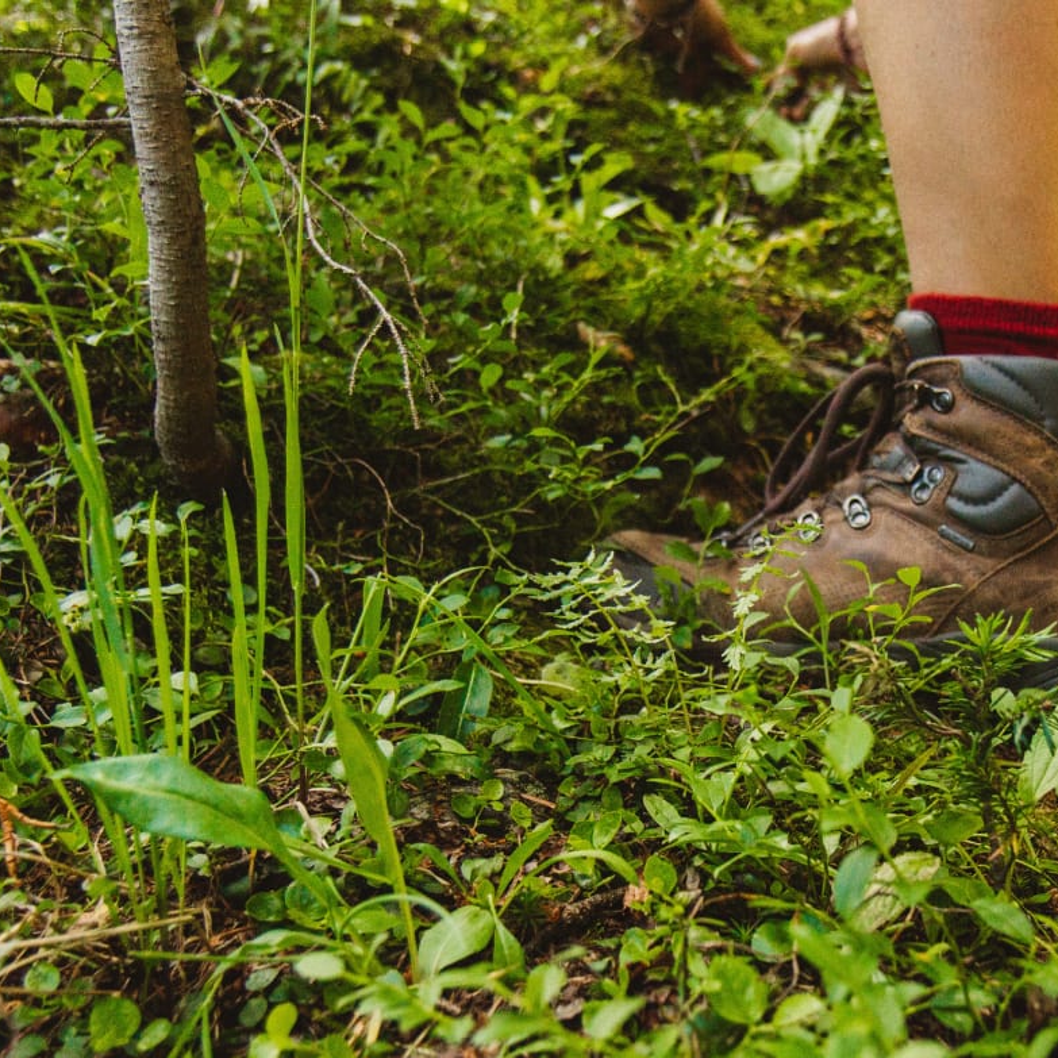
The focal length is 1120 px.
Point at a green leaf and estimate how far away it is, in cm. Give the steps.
Pixel: (180, 801)
Opposite edges: (58, 773), (279, 833)
Size in pixels = √((279 - 58)² + (833 - 773)²) = 229 px
Real size ≈ 7.6 cm
Depth = focal length × real size / size in pixels = 1120 × 7.6 / 229 = 37.2 cm
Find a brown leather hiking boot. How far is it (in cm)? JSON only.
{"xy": [934, 514], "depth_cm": 60.3}
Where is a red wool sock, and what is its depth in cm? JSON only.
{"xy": [1007, 326], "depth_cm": 58.2}
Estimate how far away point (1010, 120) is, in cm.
55.4
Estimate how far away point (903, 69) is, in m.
0.572
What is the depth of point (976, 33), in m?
0.549
